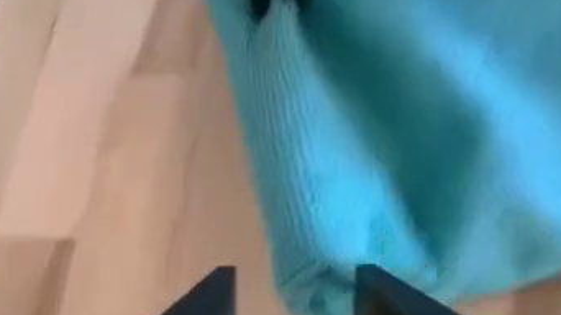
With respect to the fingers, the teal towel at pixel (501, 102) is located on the right.
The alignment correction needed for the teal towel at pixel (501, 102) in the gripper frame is 5.8 cm to the right and 3.0 cm up.
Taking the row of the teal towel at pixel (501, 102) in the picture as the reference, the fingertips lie below it.
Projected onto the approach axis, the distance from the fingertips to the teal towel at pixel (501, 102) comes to 4.7 cm.
